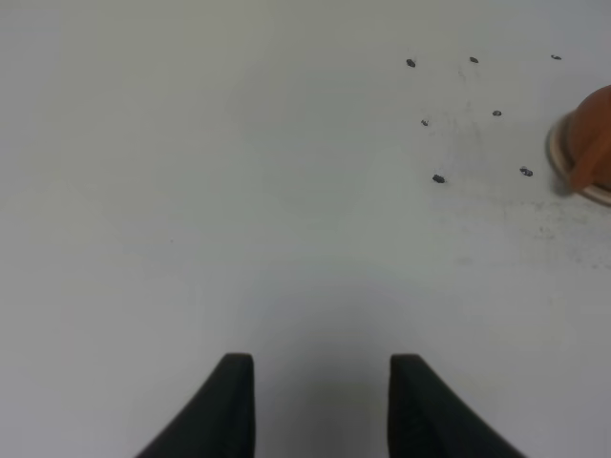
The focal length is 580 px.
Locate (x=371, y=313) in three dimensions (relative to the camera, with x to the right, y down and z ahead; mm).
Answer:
(43, 56, 371)

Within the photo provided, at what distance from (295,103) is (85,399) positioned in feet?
0.92

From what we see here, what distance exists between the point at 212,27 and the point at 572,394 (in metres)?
0.43

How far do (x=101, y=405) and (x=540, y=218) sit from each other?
31.8 cm

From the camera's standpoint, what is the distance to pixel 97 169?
17.01 inches

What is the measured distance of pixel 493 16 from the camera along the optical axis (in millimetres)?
577

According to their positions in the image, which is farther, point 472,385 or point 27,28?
point 27,28

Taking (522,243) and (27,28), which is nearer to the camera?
(522,243)

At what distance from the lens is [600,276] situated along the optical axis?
39.6 centimetres

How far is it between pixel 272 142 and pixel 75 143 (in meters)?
0.15

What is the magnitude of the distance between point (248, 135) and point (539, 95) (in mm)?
255

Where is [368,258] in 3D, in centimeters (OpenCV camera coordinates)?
(4.4, 2.2, 39.6)

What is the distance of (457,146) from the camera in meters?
0.47

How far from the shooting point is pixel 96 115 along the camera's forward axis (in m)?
0.47

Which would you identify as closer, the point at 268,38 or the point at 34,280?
the point at 34,280

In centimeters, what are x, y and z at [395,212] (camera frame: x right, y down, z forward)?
(6.7, -1.0, 42.1)

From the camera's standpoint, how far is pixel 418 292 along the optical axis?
15.03 inches

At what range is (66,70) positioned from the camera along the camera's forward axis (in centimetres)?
50.0

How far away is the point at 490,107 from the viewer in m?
0.49

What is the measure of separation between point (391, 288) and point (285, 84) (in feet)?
0.71

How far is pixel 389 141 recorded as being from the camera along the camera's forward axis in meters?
0.46
